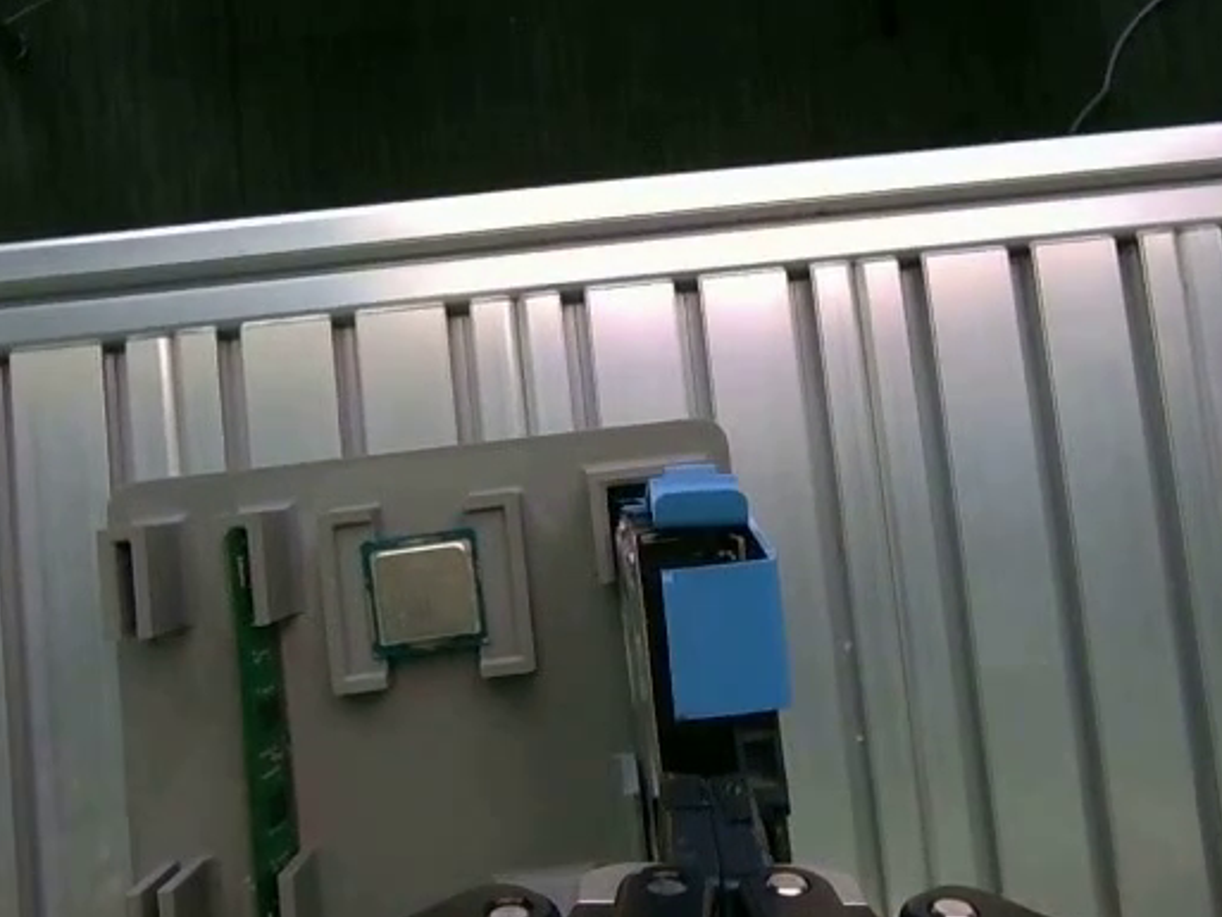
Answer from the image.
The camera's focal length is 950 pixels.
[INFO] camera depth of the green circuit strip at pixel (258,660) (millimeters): 291
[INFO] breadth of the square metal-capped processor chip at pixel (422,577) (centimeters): 3.4
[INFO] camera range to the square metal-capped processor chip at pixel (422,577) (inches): 11.7
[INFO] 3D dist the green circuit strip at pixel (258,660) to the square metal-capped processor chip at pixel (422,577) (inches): 2.2
